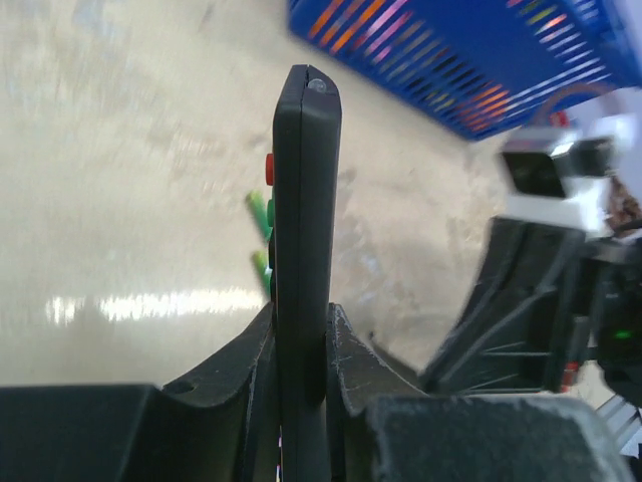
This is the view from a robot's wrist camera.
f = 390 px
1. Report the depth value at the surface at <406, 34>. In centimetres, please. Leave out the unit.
38.5
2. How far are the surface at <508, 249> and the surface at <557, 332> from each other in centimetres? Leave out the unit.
5.6
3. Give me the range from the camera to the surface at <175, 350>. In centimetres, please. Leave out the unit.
24.3
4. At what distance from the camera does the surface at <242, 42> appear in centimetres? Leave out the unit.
35.2
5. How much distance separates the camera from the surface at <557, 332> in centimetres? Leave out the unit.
23.0
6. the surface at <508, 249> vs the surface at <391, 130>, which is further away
surface at <391, 130>
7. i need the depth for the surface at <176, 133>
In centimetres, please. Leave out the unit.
28.6
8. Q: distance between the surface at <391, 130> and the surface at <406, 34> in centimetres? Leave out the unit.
10.5
